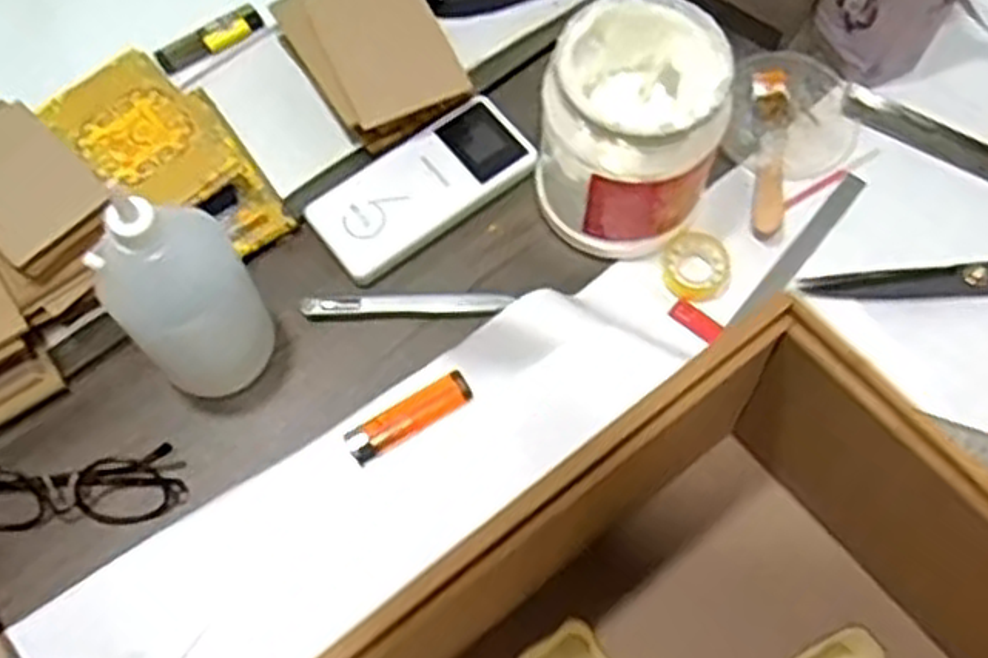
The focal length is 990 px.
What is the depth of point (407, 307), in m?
0.66
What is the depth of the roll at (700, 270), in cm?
66.0
